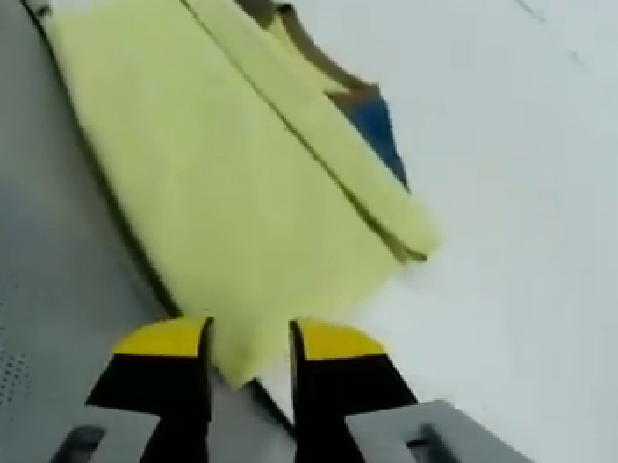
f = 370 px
measured depth of the surface at 197,172 (meters)	0.246
measured depth of the surface at 329,211 (meters)	0.258
measured depth of the surface at 494,253 (meters)	0.279
measured depth of the surface at 487,176 (meters)	0.300
